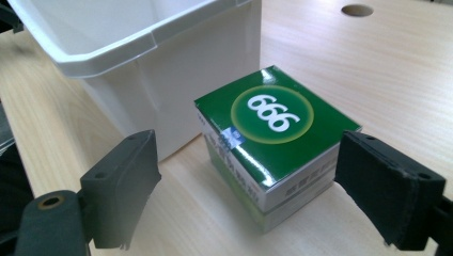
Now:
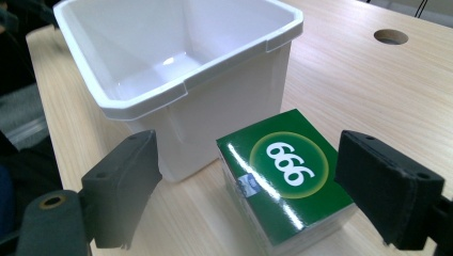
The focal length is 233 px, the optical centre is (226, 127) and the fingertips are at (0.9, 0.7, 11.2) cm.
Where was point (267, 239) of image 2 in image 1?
[258, 186]
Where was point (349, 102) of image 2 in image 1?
[326, 70]
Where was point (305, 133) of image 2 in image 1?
[286, 85]
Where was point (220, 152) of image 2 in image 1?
[199, 112]
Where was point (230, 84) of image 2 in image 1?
[203, 43]
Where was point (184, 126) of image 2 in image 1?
[157, 88]
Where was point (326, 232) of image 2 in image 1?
[319, 186]
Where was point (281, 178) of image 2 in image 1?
[265, 126]
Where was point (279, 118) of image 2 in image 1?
[258, 75]
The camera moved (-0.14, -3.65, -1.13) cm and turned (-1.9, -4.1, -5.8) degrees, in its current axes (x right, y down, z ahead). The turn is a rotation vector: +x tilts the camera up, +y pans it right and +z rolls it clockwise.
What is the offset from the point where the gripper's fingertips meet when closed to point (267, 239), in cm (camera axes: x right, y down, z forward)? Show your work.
Same point in image 1: (258, 186)
Lens distortion: small
With the camera's turn undone = (258, 186) rotated by (1.9, 4.1, 5.8) degrees = (269, 182)
Parallax in y = 182 − 239 = -57 px
Pixels from centre = 182 − 127 = 55 px
Depth = (focal length × move down − pixels from centre × move ahead) ÷ parallax = (233 × (-3.65) − 55 × (-1.13)) ÷ (-57) = (-850.45 − (-62.15)) ÷ (-57) = -788.3 ÷ (-57) = 13.8 cm
Right of the camera = (x − centre x) × depth ÷ focal length = (267 − 226) × 13.8 ÷ 233 = 2.4 cm
Down from the camera = (y − centre y) × depth ÷ focal length = (239 − 127) × 13.8 ÷ 233 = 6.6 cm
From the fingertips = (right, down, depth) − fingertips = (2.4, 6.6, 13.8) − (0.9, 0.7, 11.2) = (1.5, 5.9, 2.6) cm
Is that point where the fingertips would close? no
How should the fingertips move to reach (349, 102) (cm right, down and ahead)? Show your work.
Same point in image 1: (326, 70)
Lens distortion: small
With the camera's turn undone = (326, 70) rotated by (1.9, 4.1, 5.8) degrees = (353, 71)
Parallax in y = 71 − 102 = -31 px
Pixels from centre = 71 − 127 = -56 px
Depth = (focal length × move down − pixels from centre × move ahead) ÷ parallax = (233 × (-3.65) − (-56) × (-1.13)) ÷ (-31) = (-850.45 − 63.28) ÷ (-31) = -913.73 ÷ (-31) = 29.5 cm
Right of the camera ≈ 15.8 cm
Down from the camera ≈ -3.2 cm
From the fingertips = (right, down, depth) − fingertips = (15.8, -3.2, 29.5) − (0.9, 0.7, 11.2) = (14.9, -3.9, 18.3) cm
Is that point where the fingertips would close? no
